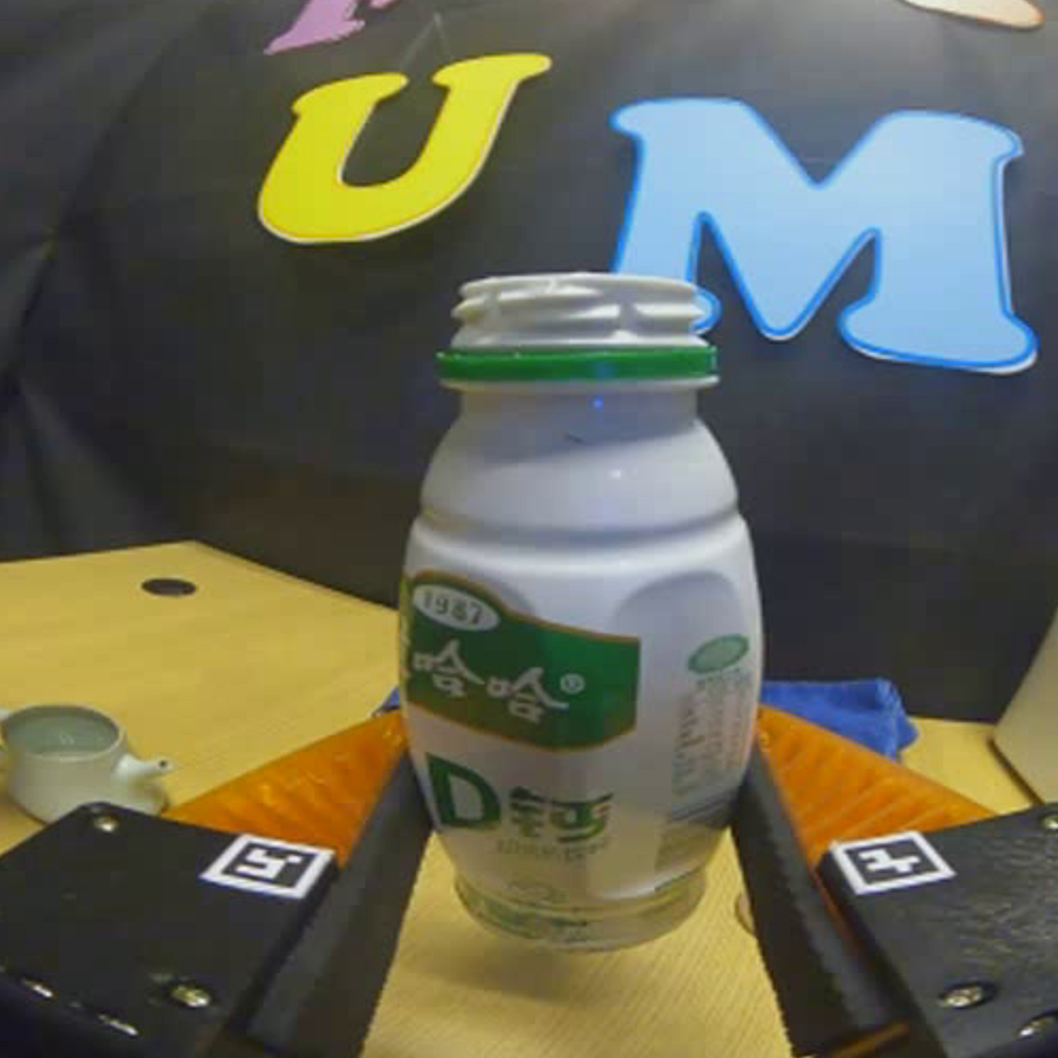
### is the bottle over 10 centimeters wide
Return JSON.
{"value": false}

